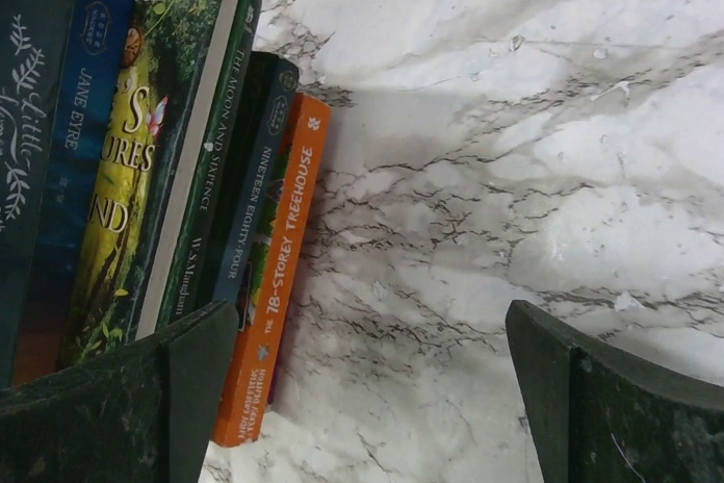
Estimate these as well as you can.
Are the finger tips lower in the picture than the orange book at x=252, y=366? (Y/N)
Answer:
N
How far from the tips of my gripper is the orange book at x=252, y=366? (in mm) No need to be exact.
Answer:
126 mm
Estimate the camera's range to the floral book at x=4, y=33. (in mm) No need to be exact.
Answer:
132 mm
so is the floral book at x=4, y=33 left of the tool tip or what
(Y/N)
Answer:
Y
